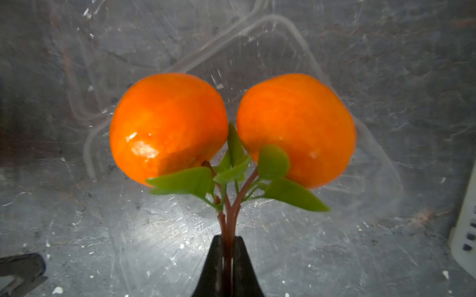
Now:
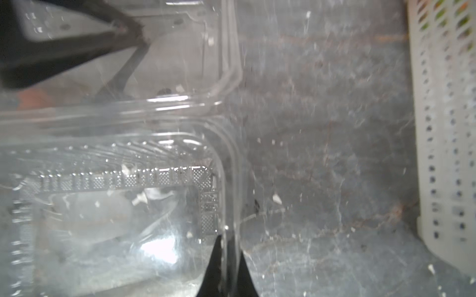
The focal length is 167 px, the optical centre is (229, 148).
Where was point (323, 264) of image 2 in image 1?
[331, 248]
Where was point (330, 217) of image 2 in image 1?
[345, 211]
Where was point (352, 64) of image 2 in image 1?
[407, 59]
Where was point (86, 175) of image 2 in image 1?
hidden
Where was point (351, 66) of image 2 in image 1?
[406, 61]
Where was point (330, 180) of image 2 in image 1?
[352, 179]
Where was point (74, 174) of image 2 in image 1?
hidden
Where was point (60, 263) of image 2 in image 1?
[136, 208]
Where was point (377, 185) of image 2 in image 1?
[404, 190]
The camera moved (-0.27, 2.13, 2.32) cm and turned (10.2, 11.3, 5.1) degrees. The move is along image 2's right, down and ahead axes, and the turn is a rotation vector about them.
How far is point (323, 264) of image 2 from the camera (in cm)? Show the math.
Match in image 1: (331, 248)
Lens distortion: small, but non-square pixels can throw off triangulation
Depth: about 14.1 cm
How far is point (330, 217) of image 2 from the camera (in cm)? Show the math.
Match in image 1: (345, 211)
Lens distortion: small
With the camera's turn undone = (345, 211) rotated by (-10.2, -11.3, -5.1) degrees = (314, 229)
Parallax in x = 314 - 330 = -16 px
Pixels from centre = 314 - 229 = 85 px
Depth = (focal length * move right - pixels from centre * move ahead) / parallax = (167 * (-0.27) - 85 * 2.32) / (-16) = (-45.09 - 197.2) / (-16) = -242.29 / (-16) = 15.1 cm
